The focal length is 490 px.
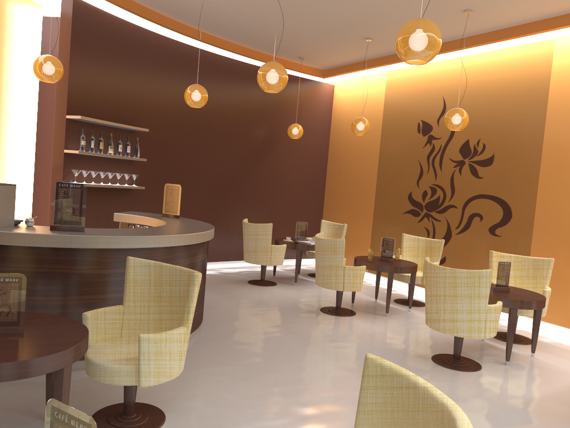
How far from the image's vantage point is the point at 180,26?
7717mm

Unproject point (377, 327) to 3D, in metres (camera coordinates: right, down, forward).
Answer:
(1.12, 1.37, 5.98)

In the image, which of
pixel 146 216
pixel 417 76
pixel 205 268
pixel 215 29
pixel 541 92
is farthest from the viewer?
pixel 417 76

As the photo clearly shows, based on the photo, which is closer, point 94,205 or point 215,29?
point 94,205

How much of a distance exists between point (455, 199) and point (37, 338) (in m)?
6.60

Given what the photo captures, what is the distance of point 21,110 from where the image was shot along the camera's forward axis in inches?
262

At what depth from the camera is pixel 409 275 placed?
720cm

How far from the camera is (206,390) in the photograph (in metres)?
3.79

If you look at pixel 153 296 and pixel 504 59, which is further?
pixel 504 59

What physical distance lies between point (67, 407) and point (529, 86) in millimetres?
7243

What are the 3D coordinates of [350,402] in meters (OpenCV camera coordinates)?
(0.50, 1.45, 3.81)

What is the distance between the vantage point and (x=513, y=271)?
20.6 ft

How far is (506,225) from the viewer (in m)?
7.09

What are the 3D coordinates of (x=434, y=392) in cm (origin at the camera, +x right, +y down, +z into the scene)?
(49, 59, 163)

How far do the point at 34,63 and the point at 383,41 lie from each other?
507cm

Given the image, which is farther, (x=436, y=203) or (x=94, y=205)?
(x=436, y=203)

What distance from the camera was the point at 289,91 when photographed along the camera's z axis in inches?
386

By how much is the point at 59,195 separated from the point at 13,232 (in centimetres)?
45

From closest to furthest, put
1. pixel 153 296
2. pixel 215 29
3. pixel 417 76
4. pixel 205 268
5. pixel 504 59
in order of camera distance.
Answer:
pixel 153 296 < pixel 205 268 < pixel 504 59 < pixel 215 29 < pixel 417 76

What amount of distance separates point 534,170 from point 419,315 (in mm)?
2541

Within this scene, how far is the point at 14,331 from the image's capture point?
2.73 m

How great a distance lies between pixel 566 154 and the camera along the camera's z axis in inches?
253

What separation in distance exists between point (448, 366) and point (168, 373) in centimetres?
291
